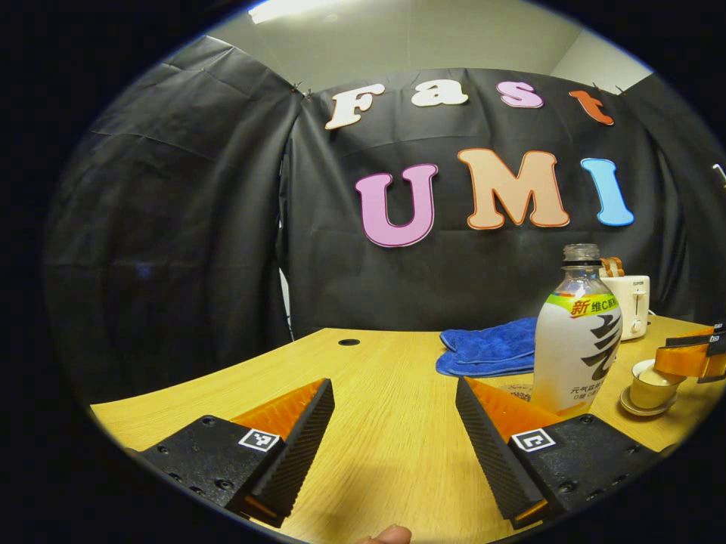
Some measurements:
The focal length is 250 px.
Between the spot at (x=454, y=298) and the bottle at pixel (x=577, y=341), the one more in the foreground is the bottle at pixel (x=577, y=341).
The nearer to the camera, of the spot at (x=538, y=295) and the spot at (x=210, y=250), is the spot at (x=538, y=295).
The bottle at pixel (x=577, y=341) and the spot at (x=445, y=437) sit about 17.6 centimeters from each other.
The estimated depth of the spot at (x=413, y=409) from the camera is 25.9 centimeters.
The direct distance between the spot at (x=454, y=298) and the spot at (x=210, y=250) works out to 84.7 centimeters.
